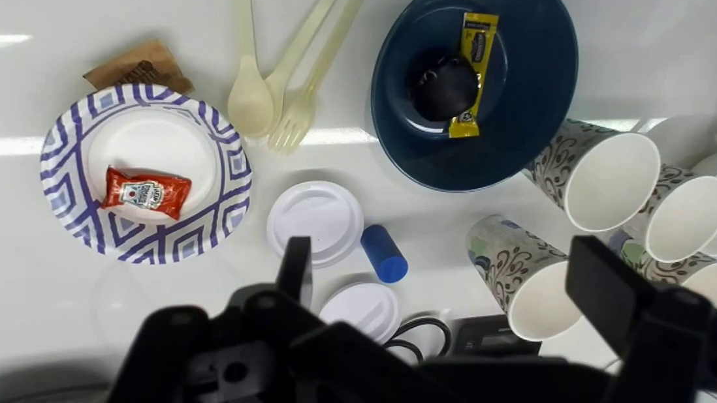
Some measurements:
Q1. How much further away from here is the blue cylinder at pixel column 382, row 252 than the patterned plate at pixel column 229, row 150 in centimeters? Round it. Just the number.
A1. 6

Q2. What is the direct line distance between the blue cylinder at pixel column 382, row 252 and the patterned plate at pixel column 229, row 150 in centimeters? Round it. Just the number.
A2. 16

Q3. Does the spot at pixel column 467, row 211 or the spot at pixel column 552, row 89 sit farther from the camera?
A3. spot at pixel column 467, row 211

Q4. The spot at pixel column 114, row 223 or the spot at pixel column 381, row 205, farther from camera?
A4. spot at pixel column 381, row 205

